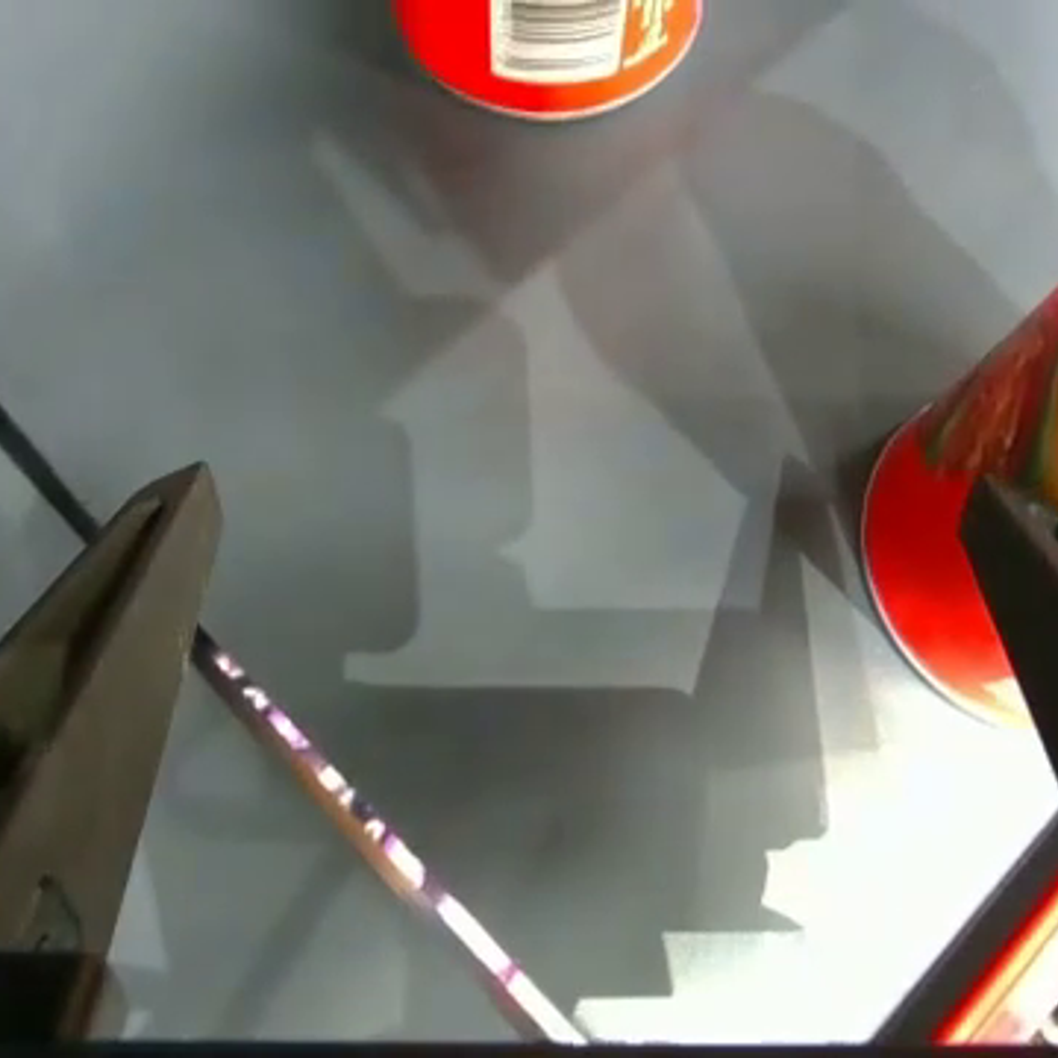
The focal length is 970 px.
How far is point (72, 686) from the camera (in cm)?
8.7
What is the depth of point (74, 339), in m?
0.18
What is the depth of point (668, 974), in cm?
15.1
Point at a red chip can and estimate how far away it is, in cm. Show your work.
Position in the image: (548, 60)
Opposite edges: (418, 60), (680, 60)
Apparent span = 680 - 418 = 262 px
Actual span: about 5.1 cm
Depth = focal length * actual span / apparent span = 970 * 5.1 / 262 = 18.9 cm
